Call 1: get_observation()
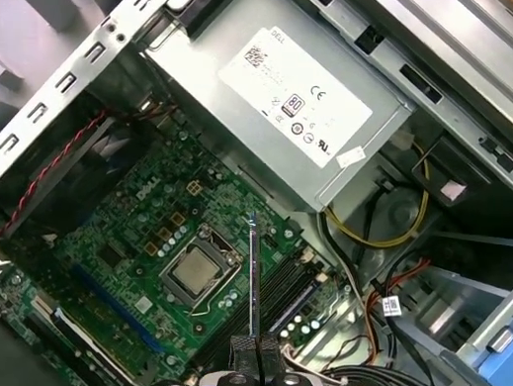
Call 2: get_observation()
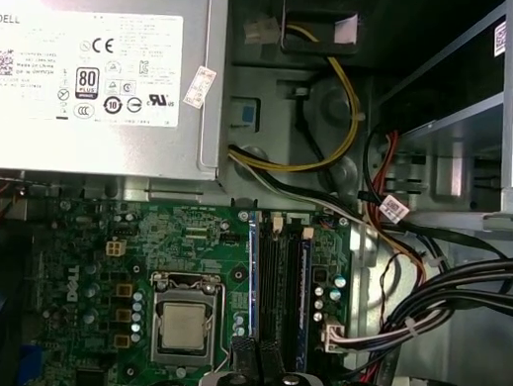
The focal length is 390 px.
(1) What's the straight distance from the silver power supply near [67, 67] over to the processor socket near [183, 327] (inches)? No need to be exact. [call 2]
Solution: 8 in.
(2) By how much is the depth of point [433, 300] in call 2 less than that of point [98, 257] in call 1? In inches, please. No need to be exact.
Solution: 5 in.
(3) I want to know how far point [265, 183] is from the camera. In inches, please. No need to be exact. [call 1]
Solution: 14 in.
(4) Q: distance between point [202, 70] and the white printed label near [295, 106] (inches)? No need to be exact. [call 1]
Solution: 2 in.
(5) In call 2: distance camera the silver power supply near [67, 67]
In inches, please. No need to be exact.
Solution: 6 in.
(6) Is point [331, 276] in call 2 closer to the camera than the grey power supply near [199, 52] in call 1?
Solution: No.
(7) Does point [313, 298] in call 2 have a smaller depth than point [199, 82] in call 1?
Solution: No.
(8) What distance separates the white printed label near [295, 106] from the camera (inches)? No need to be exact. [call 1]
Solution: 9 in.
